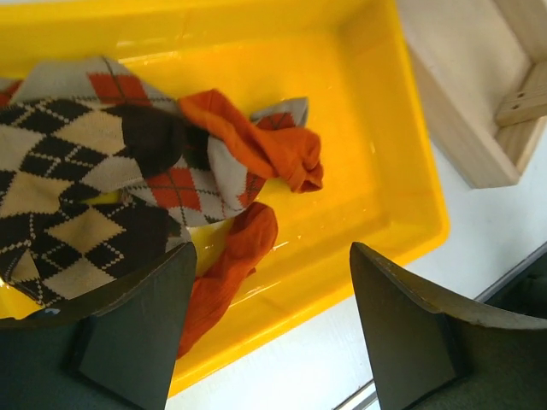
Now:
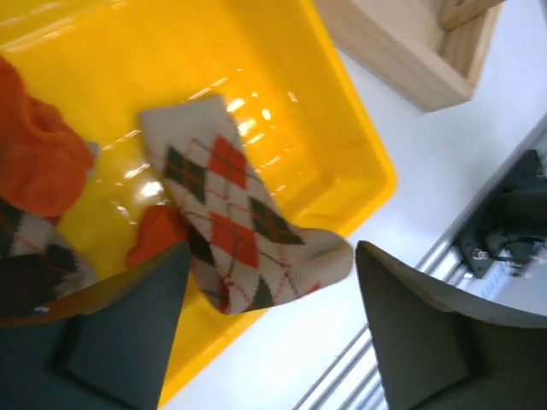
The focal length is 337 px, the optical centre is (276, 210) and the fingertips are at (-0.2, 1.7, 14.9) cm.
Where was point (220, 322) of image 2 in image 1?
[287, 308]
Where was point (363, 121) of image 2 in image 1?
[432, 175]
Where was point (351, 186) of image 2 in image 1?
[404, 230]
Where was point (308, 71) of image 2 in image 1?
[394, 126]
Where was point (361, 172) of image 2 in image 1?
[416, 219]
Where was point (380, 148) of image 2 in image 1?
[441, 198]
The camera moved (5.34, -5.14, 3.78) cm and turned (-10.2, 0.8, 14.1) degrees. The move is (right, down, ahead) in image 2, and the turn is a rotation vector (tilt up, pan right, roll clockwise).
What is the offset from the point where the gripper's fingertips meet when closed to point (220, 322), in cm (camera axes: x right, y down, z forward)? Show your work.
Match in image 1: (287, 308)
Lens distortion: small
Corrected for the turn = (287, 308) rotated by (10.2, -0.8, -14.1) degrees = (298, 241)
Disparity in y = 241 - 322 = -81 px
Pixels from centre = 241 - 210 = 31 px
Depth = (focal length * move down - pixels from centre * move ahead) / disparity = (337 * (-5.14) - 31 * 3.78) / (-81) = (-1732.18 - 117.18) / (-81) = -1849.36 / (-81) = 22.8 cm
Right of the camera = (x - centre x) * depth / focal length = (220 - 276) * 22.8 / 337 = -3.8 cm
Down from the camera = (y - centre y) * depth / focal length = (322 - 210) * 22.8 / 337 = 7.6 cm
Offset = (right, down, depth) - fingertips = (-3.8, 7.6, 22.8) - (-0.2, 1.7, 14.9) = (-3.6, 5.9, 7.9) cm
Between the fingers? no
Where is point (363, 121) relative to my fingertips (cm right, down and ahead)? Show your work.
Match in image 1: (432, 175)
Lens distortion: small
Corrected for the turn = (432, 175) rotated by (10.2, -0.8, -14.1) degrees = (412, 75)
Disparity in x = 412 - 363 = 49 px
Pixels from centre = 412 - 276 = 136 px
Depth = (focal length * move right - pixels from centre * move ahead) / disparity = (337 * 5.34 - 136 * 3.78) / 49 = (1799.58 - 514.08) / 49 = 1285.5 / 49 = 26.2 cm
Right of the camera = (x - centre x) * depth / focal length = (363 - 276) * 26.2 / 337 = 6.8 cm
Down from the camera = (y - centre y) * depth / focal length = (121 - 210) * 26.2 / 337 = -6.9 cm
Offset = (right, down, depth) - fingertips = (6.8, -6.9, 26.2) - (-0.2, 1.7, 14.9) = (7.0, -8.6, 11.3) cm
Between the fingers? no
